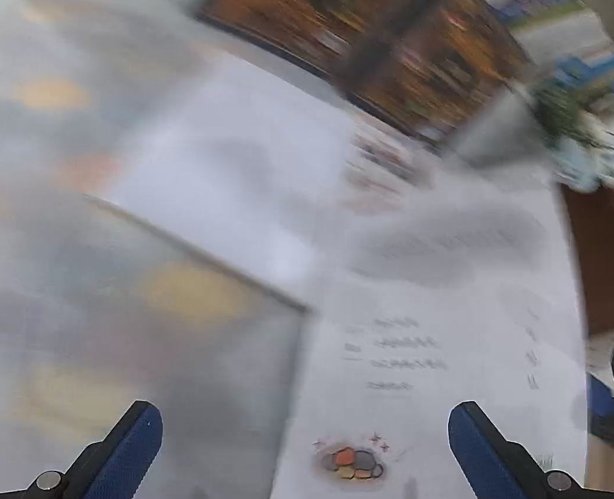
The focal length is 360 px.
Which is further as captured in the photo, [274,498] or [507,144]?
[507,144]

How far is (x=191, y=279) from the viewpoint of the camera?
0.21 metres

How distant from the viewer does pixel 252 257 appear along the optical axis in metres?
0.24

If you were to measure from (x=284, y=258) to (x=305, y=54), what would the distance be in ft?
0.94

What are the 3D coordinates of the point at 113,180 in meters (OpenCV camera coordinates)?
(-0.122, -0.048, 0.204)

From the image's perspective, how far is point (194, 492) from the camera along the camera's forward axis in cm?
15.1

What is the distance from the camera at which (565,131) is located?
1.524 ft

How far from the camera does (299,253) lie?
26.5cm

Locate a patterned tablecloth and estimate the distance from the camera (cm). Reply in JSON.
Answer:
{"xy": [15, 274], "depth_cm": 14.4}

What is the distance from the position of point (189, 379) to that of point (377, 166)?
27.6cm

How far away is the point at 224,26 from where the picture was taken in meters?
0.35

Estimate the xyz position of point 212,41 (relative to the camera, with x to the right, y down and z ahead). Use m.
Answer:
(-0.101, -0.234, 0.344)

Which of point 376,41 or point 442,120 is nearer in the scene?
point 376,41

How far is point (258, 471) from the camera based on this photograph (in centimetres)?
17.7

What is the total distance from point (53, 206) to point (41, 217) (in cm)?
1.1

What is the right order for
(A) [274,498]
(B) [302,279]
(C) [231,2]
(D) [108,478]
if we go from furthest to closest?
(C) [231,2] → (B) [302,279] → (A) [274,498] → (D) [108,478]

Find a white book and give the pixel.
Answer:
(431, 333)

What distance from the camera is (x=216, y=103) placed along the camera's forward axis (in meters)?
0.30

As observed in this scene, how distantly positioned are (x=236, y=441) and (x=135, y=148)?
0.20m
